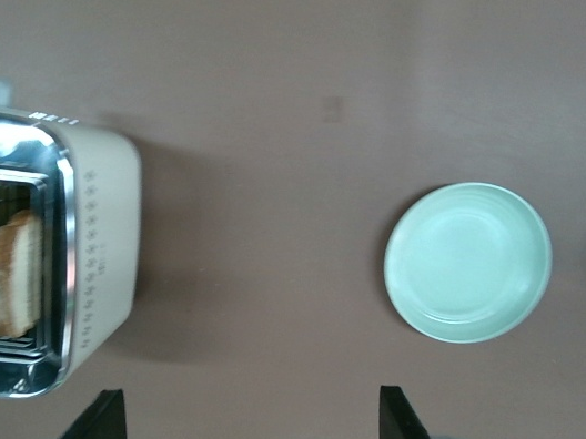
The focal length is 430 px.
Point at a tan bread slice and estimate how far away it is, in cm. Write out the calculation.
Position in the image: (13, 277)
Edge pixels: (12, 336), (14, 215)
Size in the image = sqrt((14 - 12)^2 + (336 - 215)^2) = 121 px
Real size: about 9.5 cm
Distance from the camera = focal length * real size / size in the image = 430 * 9.5 / 121 = 33.8 cm
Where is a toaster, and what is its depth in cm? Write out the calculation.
Position in the image: (32, 192)
Edge pixels: (31, 112), (31, 395)
Size in the image = 395 - 112 = 283 px
Real size: about 24.2 cm
Distance from the camera = focal length * real size / size in the image = 430 * 24.2 / 283 = 36.8 cm
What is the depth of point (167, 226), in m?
0.532
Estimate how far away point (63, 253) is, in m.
0.354
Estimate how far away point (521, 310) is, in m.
0.528
